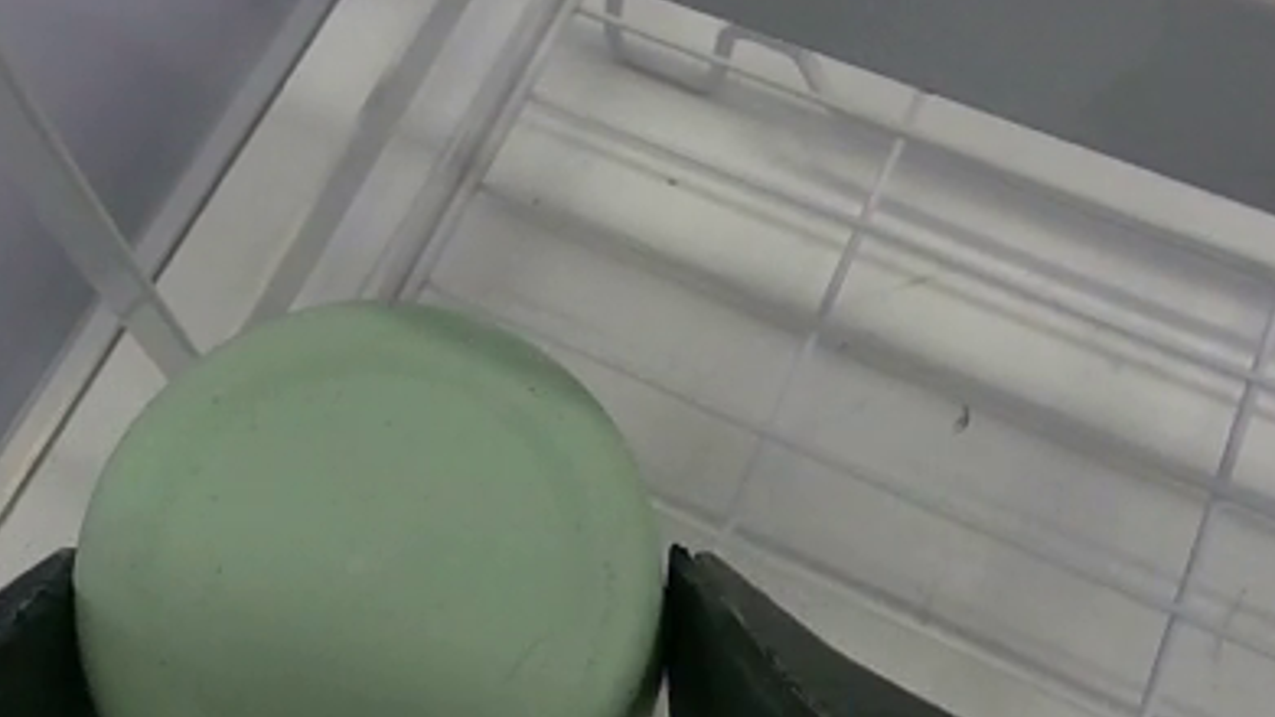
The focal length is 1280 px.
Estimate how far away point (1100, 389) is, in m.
0.306
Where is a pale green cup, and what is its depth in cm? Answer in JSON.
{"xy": [366, 545], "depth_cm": 12.6}
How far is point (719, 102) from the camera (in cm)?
34.6
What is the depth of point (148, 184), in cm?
38.7
